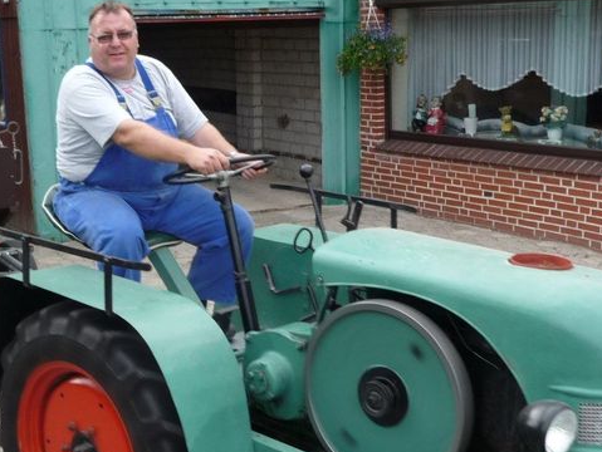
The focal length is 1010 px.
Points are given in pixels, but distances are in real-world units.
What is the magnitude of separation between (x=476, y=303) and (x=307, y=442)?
2.89 feet

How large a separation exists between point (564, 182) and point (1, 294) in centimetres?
573

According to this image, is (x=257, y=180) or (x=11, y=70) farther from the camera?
(x=257, y=180)

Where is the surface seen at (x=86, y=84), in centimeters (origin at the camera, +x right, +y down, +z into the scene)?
(-75, -49, 352)

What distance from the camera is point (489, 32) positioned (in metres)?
9.10

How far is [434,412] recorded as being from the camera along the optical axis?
2.61 meters

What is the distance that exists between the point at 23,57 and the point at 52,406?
539 cm

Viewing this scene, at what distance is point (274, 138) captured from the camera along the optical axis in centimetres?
1173

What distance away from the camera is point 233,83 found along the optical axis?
12541mm

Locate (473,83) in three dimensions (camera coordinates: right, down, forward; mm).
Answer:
(1559, -1293, 9333)

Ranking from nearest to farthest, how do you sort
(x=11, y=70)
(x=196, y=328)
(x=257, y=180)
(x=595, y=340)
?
1. (x=595, y=340)
2. (x=196, y=328)
3. (x=11, y=70)
4. (x=257, y=180)

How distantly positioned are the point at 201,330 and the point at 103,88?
1.05 meters

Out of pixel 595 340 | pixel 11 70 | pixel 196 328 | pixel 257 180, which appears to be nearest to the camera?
pixel 595 340

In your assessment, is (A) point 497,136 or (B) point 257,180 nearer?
(A) point 497,136

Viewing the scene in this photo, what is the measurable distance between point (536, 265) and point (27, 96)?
20.8ft

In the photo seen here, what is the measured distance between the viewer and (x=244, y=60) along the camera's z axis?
11929 millimetres

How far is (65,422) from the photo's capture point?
3.27 meters

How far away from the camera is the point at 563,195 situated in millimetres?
8314

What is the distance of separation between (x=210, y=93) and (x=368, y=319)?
10709 millimetres

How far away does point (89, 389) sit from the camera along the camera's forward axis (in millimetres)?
3151

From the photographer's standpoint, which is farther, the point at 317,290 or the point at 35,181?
the point at 35,181

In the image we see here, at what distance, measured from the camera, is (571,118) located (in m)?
8.62

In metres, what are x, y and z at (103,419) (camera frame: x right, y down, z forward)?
(-0.62, 0.61, 3.13)
